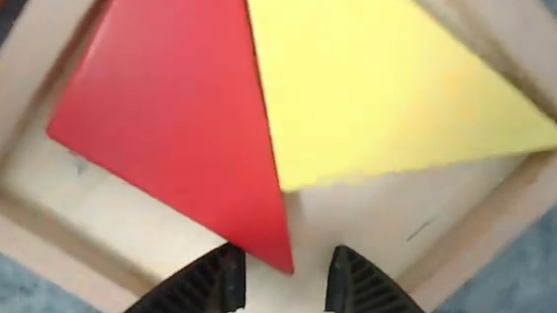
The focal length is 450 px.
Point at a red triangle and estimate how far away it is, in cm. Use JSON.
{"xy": [161, 105], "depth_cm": 11.9}
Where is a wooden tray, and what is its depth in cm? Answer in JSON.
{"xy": [80, 227], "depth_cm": 13.9}
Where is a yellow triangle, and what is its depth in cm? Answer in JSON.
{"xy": [373, 92], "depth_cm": 11.7}
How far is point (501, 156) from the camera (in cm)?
12.9
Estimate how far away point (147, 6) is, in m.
0.109
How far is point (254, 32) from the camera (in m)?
0.111
